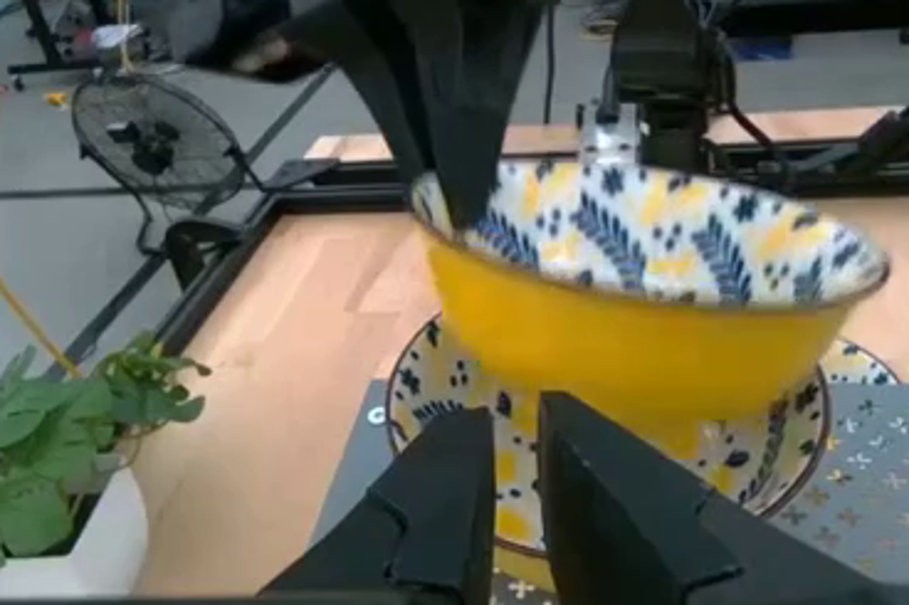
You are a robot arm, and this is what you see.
Would a move to the left bring the gripper in line with the white pot at column 95, row 569? Write 1 for yes and 0 for no.
=> 1
How much left-right adjustment before the fingers are lined up with the patterned bowl at column 596, row 309 in mm? Leave out the unit. Use signs: + is right.
=> 30
Suppose you drive the end effector forward by 41 mm. Would you still come up short of the patterned bowl at column 596, row 309? Write 1 for yes and 0 for no.
=> 1
Is it an upward or downward move in the gripper's image to point at the white pot at column 95, row 569?
=> down
